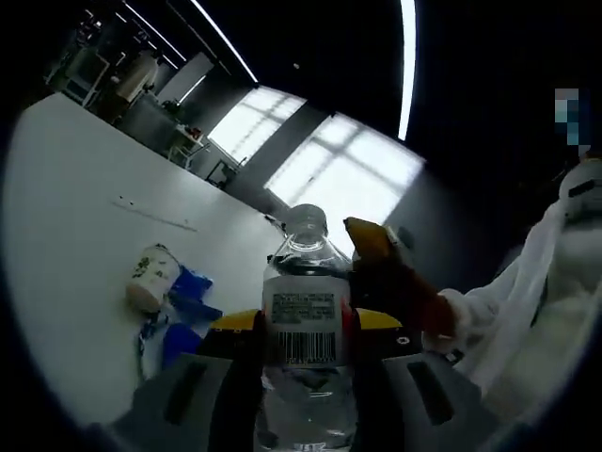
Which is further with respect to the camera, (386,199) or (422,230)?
(386,199)

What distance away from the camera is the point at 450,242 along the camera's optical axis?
2028 millimetres

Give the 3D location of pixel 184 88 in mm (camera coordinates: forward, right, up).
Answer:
(3594, -3254, 3614)

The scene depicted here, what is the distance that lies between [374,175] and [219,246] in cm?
248.2

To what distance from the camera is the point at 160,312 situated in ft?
0.655

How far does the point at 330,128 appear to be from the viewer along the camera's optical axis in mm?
3002

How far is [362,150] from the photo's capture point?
108.11 inches

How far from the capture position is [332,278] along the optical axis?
10.2 centimetres

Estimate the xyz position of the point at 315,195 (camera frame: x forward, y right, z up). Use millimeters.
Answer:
(2831, 122, 410)

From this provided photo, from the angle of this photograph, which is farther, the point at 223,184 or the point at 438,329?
the point at 223,184

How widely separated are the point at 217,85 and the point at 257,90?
5.157 ft

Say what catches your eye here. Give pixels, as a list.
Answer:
- white sleeve [528, 311]
- white table [65, 217]
- clear plastic water bottle [304, 330]

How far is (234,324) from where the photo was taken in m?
0.088

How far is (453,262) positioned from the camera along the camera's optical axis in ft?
6.389

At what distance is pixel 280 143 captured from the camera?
3.191 m

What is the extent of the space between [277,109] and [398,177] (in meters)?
2.668

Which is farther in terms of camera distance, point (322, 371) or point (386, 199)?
point (386, 199)

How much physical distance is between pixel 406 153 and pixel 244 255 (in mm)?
2748
